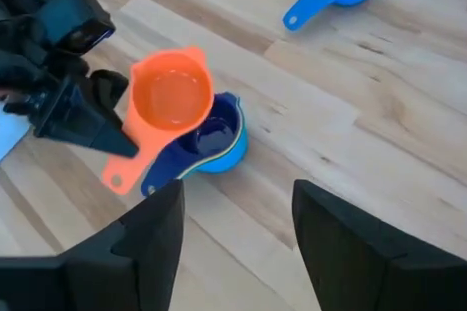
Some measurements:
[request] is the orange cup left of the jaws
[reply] yes
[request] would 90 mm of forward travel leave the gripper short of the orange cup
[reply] yes
